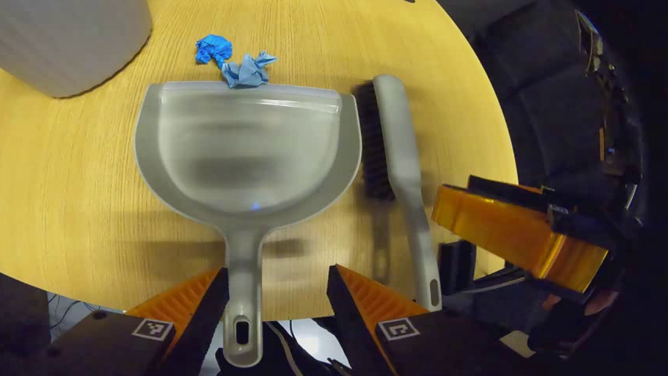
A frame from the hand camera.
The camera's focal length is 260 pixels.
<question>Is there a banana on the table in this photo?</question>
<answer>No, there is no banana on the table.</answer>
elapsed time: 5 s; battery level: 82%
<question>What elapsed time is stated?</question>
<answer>5 s</answer>
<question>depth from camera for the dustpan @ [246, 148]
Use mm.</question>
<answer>208</answer>
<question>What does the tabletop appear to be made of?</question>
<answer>The tabletop appears to be made of light-coloured wood.</answer>
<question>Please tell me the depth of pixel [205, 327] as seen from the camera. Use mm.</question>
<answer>85</answer>
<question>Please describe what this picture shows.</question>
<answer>The picture shows a grey dustpan and a matching brush on a light wooden table, with crumpled blue pieces nearby and black and orange gripper parts in view.</answer>
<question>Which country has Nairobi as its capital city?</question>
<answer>Nairobi is the capital city of Kenya.</answer>
